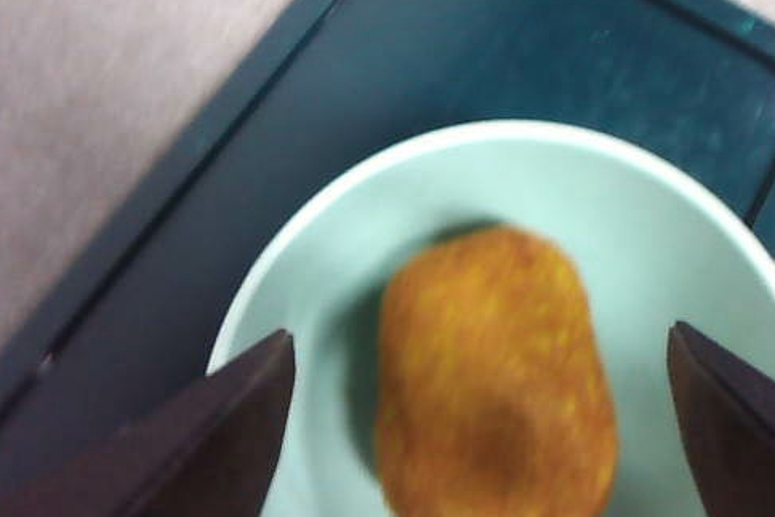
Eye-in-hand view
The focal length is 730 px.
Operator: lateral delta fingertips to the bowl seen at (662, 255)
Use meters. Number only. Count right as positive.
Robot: 0.042
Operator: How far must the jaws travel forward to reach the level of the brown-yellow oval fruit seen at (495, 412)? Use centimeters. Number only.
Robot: 1.7
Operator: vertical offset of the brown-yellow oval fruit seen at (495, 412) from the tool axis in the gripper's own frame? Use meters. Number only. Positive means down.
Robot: 0.027
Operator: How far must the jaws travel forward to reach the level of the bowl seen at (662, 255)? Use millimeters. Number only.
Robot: 52
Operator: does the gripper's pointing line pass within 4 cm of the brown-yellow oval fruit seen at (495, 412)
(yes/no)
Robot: yes
